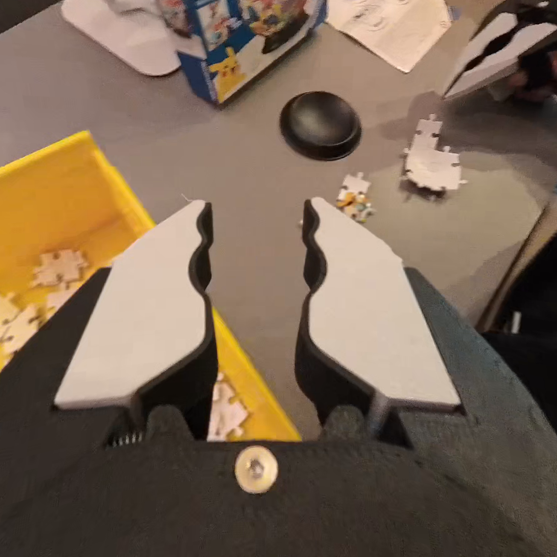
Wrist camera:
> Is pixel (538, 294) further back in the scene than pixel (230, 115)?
No
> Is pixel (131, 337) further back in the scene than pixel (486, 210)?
No
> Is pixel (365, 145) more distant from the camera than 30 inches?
No
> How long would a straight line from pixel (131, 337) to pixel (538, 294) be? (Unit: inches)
12.5
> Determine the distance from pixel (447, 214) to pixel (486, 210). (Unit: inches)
1.7
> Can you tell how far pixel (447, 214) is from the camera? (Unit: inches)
14.0
